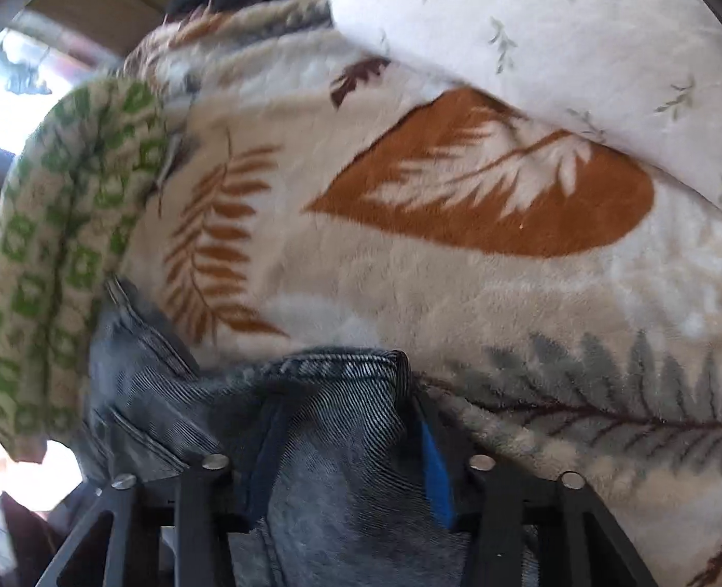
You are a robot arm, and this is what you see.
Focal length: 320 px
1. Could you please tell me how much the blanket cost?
I'm sorry, but the photo doesn't show what the blanket cost.
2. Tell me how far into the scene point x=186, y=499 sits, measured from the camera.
~5.5 centimeters
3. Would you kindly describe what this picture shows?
A gripper's two dark fingers are over a dark grey denim garment lying on a beige blanket with a leaf pattern, with a green-patterned item to the left and a white fabric with small sprigs at the top right.
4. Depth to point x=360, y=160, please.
~16.3 centimeters
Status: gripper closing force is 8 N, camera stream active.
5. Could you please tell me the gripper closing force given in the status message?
The gripper closing force is 8 N.
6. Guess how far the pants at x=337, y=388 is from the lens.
~10.6 centimeters
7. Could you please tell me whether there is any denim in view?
Yes, there is.
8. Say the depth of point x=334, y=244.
~15.6 centimeters
